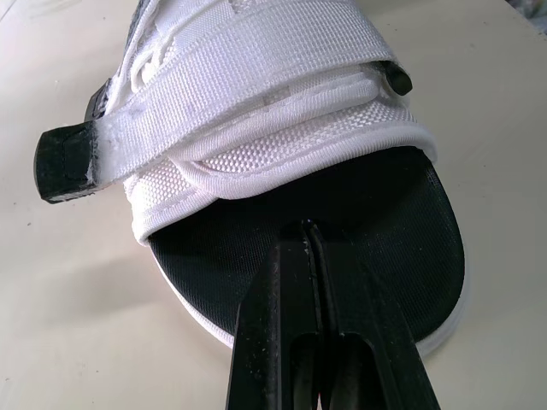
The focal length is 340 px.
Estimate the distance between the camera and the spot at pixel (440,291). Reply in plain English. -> 8 cm or so.
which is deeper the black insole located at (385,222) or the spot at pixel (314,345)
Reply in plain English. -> The black insole located at (385,222).
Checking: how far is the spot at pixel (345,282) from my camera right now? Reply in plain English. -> It's about 6 cm away.
